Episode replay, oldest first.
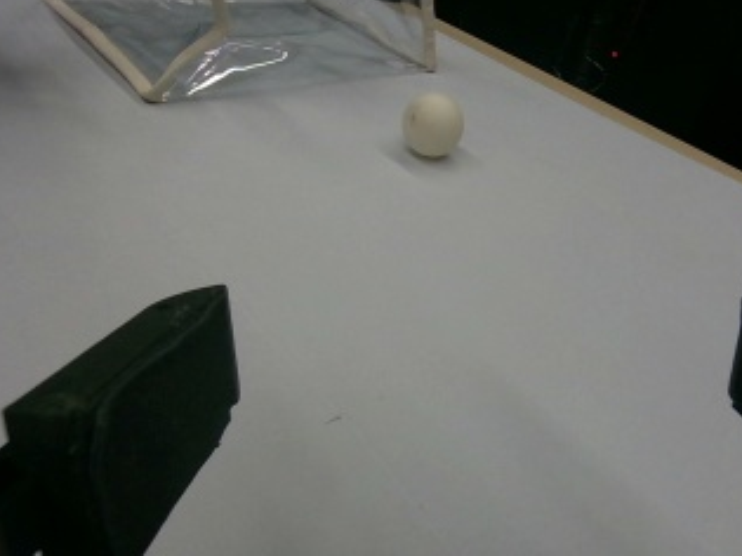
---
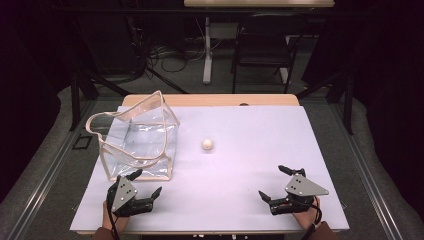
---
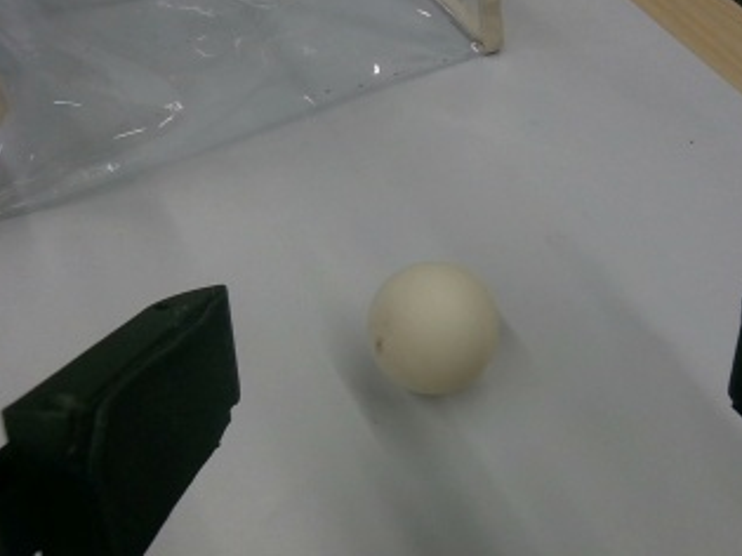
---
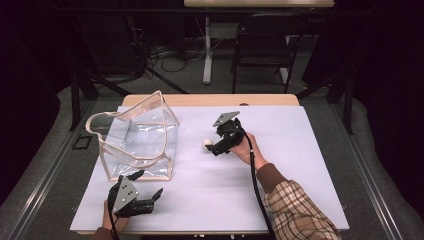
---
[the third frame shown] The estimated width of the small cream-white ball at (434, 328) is 3.8 centimeters.
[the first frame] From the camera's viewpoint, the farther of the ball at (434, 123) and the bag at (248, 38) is the bag.
